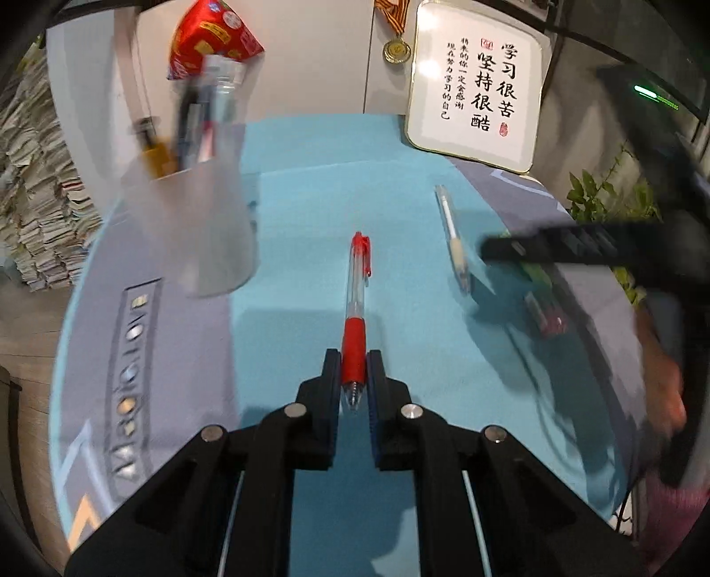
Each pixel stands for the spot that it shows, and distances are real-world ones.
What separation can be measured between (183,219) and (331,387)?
0.109m

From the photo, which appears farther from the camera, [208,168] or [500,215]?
[500,215]

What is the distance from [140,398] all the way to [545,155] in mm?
1094

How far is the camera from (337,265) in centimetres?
19.3

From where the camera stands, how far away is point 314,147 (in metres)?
0.299

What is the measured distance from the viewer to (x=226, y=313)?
16.3 cm

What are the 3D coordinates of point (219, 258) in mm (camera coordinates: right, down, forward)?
(-84, -19, 150)

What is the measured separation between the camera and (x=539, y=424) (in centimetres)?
13.0

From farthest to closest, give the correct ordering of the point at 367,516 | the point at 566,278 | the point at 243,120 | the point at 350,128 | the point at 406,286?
the point at 243,120 > the point at 350,128 > the point at 566,278 > the point at 406,286 > the point at 367,516

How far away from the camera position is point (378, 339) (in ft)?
0.530

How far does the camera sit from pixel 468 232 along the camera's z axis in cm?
22.7

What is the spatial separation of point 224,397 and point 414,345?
116 millimetres

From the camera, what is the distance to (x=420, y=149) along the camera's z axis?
31.6 cm

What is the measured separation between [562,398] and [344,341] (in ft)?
0.523

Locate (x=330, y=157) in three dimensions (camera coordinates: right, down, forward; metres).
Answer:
(-0.030, -0.152, 0.285)

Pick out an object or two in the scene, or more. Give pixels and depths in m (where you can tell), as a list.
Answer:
- clear case [546, 313]
- teal mat [311, 200]: 0.234 m
- red pen [357, 293]: 0.154 m
- frosted pen cup [200, 222]: 0.123 m
- framed calligraphy board [477, 84]: 0.259 m

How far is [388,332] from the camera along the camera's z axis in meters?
0.165
